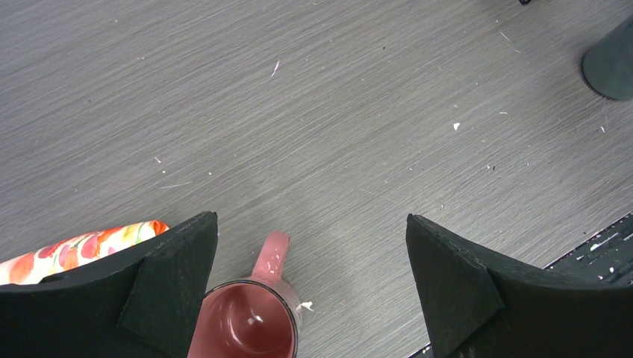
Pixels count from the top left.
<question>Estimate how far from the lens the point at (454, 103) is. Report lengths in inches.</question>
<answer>Approx. 15.9 inches.</answer>
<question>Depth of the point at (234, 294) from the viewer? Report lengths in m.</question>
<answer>Approx. 0.335 meters.</answer>
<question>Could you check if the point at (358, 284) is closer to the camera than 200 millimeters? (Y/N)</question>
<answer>N.</answer>
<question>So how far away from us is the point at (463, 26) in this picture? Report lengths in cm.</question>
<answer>Approx. 43.2 centimeters.</answer>
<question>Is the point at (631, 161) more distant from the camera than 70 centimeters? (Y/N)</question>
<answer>N.</answer>
